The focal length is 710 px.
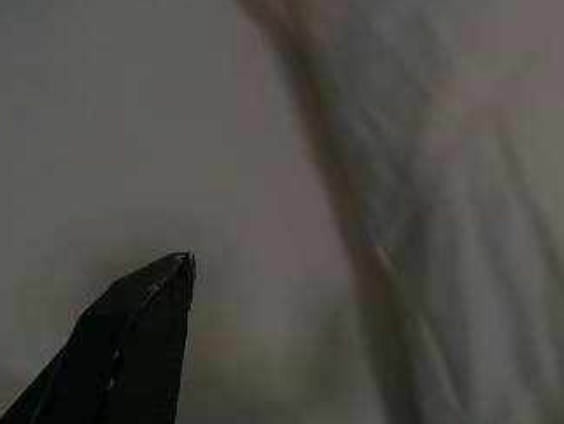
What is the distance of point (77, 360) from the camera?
8.3 cm

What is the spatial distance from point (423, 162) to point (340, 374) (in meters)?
0.103

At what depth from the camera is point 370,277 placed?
1.048ft

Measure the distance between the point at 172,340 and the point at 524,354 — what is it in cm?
15.3

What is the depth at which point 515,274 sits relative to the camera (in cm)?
22.7

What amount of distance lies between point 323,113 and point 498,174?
142mm

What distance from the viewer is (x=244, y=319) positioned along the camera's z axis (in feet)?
1.080

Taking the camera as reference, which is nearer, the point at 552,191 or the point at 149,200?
the point at 552,191

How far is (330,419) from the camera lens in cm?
30.3

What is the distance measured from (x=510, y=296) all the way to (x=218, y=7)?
25.5 centimetres

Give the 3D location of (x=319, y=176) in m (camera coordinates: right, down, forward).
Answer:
(0.019, -0.018, 0.347)

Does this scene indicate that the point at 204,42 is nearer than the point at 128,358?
No

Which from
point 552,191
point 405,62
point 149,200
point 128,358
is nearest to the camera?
point 128,358

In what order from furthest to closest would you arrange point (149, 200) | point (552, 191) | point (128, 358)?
point (149, 200)
point (552, 191)
point (128, 358)

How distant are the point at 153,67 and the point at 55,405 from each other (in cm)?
33.7

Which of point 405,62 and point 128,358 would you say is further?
point 405,62

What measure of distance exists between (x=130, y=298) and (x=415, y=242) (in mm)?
238

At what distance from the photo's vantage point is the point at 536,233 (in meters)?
0.218

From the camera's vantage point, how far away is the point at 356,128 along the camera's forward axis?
0.351 metres

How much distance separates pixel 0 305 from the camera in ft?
1.158

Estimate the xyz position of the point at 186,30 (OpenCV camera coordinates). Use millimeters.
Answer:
(-53, -102, 404)

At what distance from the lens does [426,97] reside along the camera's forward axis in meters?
0.273

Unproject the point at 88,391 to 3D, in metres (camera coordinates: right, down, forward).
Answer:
(-0.021, 0.019, 0.079)
